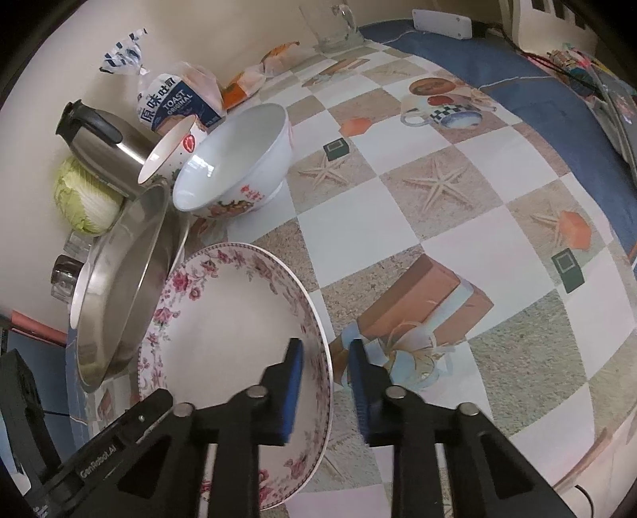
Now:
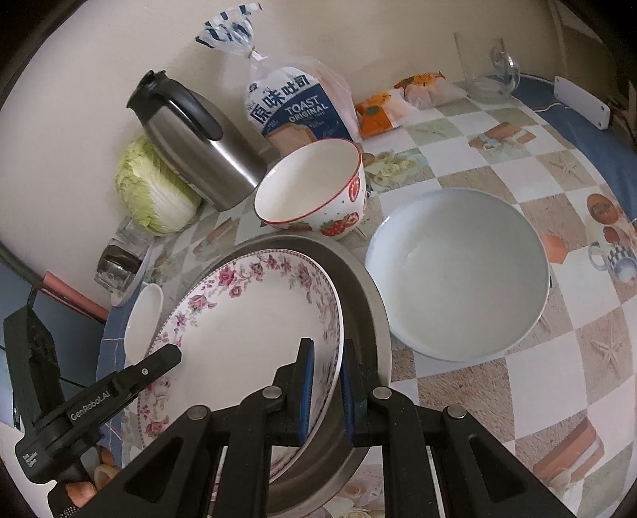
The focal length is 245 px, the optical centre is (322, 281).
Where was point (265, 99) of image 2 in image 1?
[148, 103]
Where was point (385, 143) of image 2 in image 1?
[241, 108]
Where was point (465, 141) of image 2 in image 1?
[300, 85]
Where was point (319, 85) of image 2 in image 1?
[182, 81]
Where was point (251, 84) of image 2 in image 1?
[138, 95]
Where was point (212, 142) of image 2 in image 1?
[119, 146]
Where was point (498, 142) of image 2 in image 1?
[329, 75]
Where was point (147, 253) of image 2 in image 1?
[88, 256]
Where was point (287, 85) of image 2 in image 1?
[161, 88]
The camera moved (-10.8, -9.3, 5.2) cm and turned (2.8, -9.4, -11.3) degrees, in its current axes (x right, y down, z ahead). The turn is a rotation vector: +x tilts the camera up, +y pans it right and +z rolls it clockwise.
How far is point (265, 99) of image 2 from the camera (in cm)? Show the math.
Same point in image 1: (148, 103)
Lens distortion: too large to triangulate
Depth by eye ≈ 24.6 cm
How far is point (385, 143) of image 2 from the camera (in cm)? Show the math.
Same point in image 1: (241, 108)
Lens distortion: too large to triangulate
Depth by eye ≈ 28.3 cm
